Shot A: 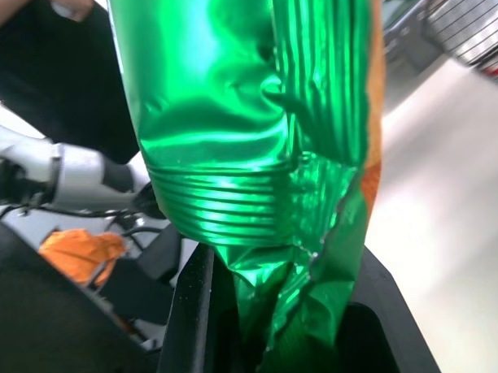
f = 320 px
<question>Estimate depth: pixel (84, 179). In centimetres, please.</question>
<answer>Around 32.5 cm.</answer>
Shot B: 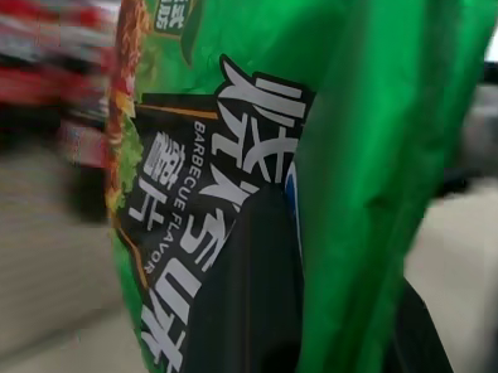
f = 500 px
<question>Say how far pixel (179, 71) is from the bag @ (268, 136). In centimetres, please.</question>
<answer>About 4.1 cm, straight-line.</answer>
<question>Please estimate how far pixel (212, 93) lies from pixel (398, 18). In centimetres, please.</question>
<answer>Roughly 5.8 cm in a straight line.</answer>
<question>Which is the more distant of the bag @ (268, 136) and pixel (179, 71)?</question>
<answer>Pixel (179, 71), I'd say.</answer>
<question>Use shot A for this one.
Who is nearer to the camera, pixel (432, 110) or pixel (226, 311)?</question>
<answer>Pixel (226, 311), it seems.</answer>
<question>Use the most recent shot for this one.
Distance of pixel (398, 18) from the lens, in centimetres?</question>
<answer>Its depth is about 5.9 cm.</answer>
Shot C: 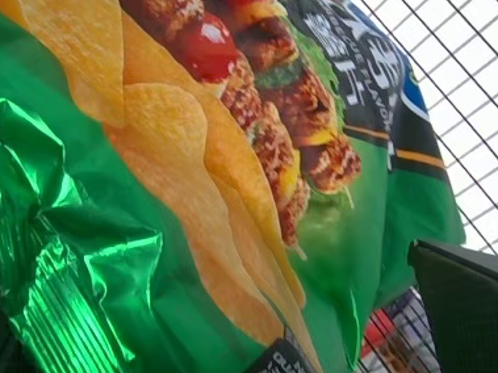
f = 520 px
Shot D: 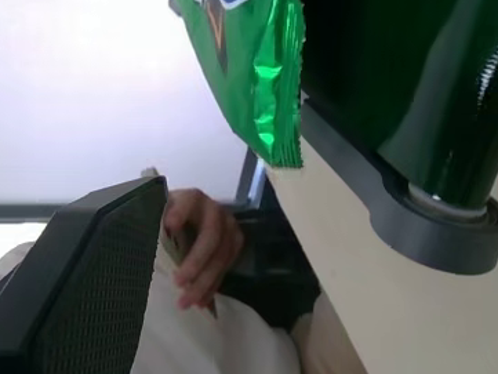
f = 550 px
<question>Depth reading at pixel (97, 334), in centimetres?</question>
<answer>Maybe 7.5 cm.</answer>
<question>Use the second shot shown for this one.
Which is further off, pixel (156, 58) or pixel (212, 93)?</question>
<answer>I'd go with pixel (156, 58).</answer>
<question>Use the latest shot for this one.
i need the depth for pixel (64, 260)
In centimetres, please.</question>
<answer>Pixel (64, 260) sits about 7.1 cm away.</answer>
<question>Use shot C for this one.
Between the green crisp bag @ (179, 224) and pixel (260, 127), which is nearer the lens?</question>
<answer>The nearer one is the green crisp bag @ (179, 224).</answer>
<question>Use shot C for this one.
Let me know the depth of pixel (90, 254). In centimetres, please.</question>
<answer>I'd say 6.0 cm.</answer>
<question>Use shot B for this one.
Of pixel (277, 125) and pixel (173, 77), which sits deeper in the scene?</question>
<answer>It's pixel (173, 77).</answer>
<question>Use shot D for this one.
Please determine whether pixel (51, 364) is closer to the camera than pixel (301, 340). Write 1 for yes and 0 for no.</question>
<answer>1</answer>
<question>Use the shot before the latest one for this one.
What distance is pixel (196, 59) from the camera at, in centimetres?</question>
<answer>It's about 10.2 cm away.</answer>
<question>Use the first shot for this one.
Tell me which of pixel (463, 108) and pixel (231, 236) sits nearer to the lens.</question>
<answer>It looks like pixel (231, 236) is nearer.</answer>
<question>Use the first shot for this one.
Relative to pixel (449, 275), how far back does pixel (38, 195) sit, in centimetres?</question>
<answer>7.1 cm.</answer>
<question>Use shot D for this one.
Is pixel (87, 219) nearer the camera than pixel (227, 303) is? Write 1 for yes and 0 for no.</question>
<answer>1</answer>
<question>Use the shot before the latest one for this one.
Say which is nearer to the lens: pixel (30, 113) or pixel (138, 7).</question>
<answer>Going with pixel (30, 113).</answer>
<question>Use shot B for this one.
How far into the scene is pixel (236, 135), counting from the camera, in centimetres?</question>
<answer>The depth is 10.4 cm.</answer>
